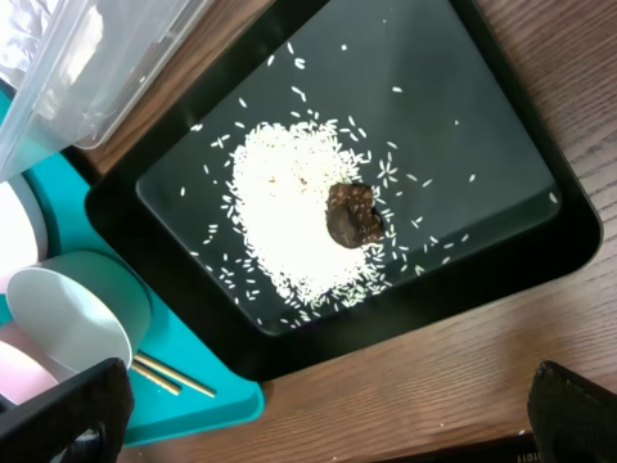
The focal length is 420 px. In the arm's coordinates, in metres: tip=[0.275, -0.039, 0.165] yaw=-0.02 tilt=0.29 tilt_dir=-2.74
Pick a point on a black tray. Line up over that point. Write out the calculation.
Black tray: pixel (535, 232)
Spot straight below the gripper: (409, 140)
Gap right in the picture ≈ 0.078 m
Gap up in the picture ≈ -0.046 m
Picture right, in the arm's axes = (cos(yaw), sin(yaw)) = (cos(-0.02), sin(-0.02)) = (1.000, -0.020)
Picture up, in the arm's axes = (-sin(yaw), cos(yaw)) = (0.020, 1.000)
Move = gap right × picture right + gap up × picture up = 0.078 × (1.000, -0.020) + (-0.046) × (0.020, 1.000) = (0.077, -0.048) m
Target = tip + move = (0.275, -0.039) + (0.077, -0.048) = (0.352, -0.087) m
Distance to move = √(0.077² + (-0.048)²) = 0.091 m
Lined up before the move (within 0.02 m)? 0.091 ≥ 0.02, so no
